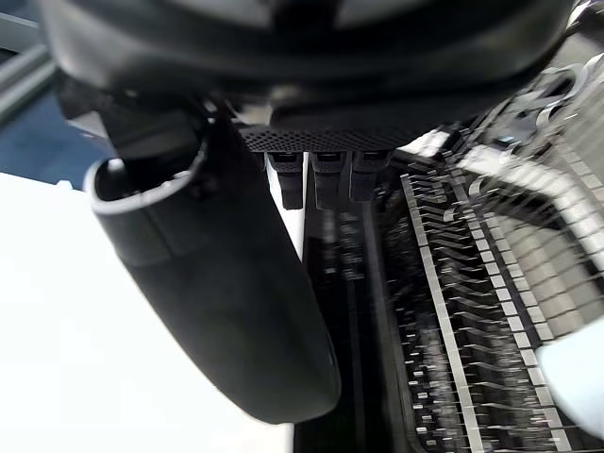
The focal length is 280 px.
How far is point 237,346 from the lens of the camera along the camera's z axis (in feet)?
0.223

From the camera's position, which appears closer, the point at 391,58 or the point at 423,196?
the point at 391,58

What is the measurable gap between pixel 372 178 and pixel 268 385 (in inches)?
3.89

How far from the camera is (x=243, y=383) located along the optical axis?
7.5 centimetres

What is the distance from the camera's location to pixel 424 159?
0.550 metres

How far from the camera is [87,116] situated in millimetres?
50

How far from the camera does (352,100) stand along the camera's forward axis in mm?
52

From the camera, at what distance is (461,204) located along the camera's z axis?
1.694 ft

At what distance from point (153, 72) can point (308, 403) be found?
9.1 centimetres

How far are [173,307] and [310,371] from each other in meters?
0.043

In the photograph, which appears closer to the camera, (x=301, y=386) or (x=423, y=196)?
(x=301, y=386)

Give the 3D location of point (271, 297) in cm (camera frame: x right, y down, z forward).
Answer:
(-0.8, 1.6, 6.6)

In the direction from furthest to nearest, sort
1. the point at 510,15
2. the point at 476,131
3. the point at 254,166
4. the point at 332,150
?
the point at 476,131 > the point at 332,150 > the point at 254,166 > the point at 510,15

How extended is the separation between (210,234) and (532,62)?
0.065 meters

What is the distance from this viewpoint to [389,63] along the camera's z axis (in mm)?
46

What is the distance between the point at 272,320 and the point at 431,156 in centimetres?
56.3

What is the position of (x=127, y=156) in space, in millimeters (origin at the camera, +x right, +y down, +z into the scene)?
(-33, -14, 53)

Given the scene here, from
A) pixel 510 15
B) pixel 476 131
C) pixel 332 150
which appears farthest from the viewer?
pixel 476 131

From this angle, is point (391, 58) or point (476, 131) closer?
point (391, 58)

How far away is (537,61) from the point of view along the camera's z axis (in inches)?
1.92

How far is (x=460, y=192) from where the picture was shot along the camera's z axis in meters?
0.537

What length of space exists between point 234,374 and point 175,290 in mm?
29

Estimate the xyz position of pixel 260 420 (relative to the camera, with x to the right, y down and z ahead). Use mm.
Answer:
(-14, 58, 87)
